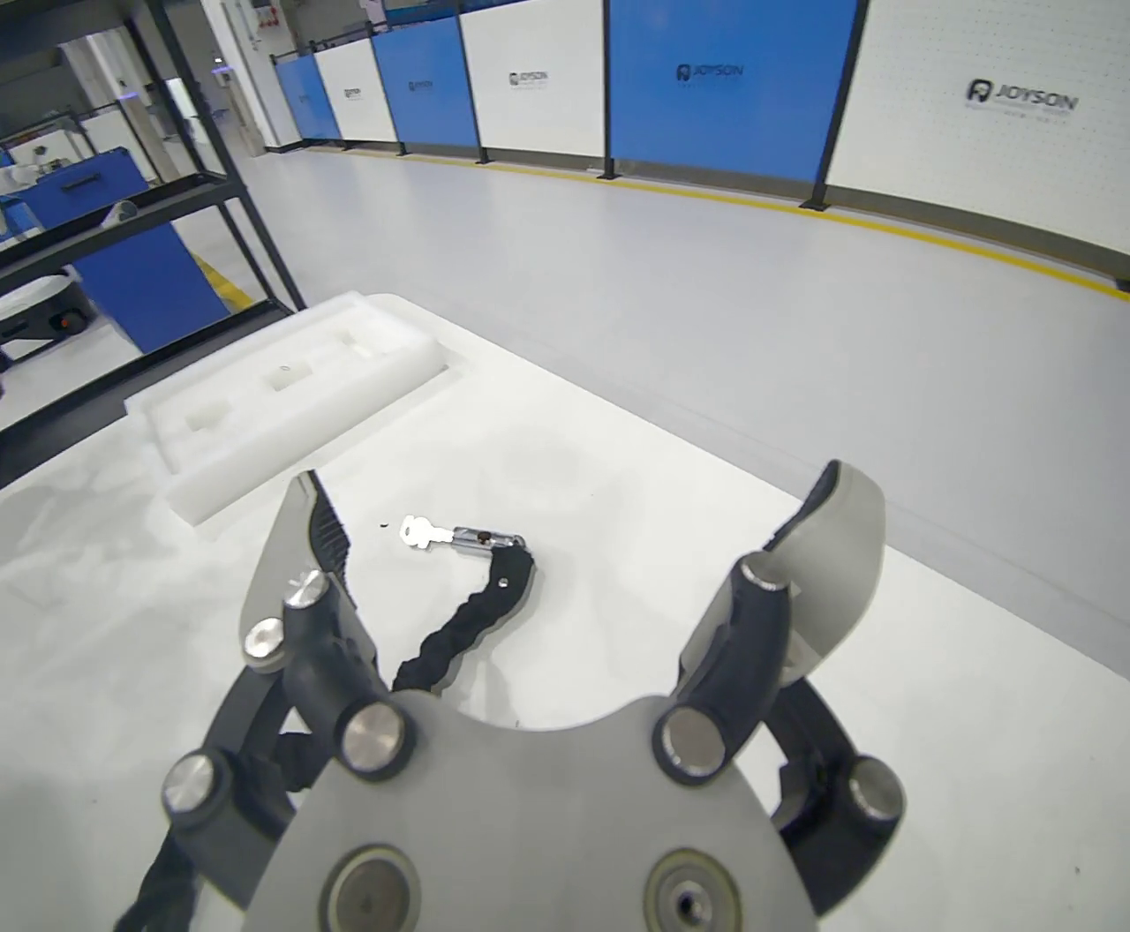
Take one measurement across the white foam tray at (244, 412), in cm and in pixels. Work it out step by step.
Real span ≈ 28.3 cm
Edge pixels: (153, 467), (398, 317)
Span in the image = sqrt((398 - 153)^2 + (467 - 317)^2) = 287 px
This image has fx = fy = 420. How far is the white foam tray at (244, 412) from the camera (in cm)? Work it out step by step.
Depth = focal length * real span / span in the image = 420 * 28.3 / 287 = 41.4 cm
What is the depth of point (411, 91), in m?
3.452
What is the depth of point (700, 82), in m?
2.240
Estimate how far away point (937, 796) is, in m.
0.199
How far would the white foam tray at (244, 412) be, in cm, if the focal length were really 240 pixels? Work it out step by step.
Depth = focal length * real span / span in the image = 240 * 28.3 / 287 = 23.7 cm
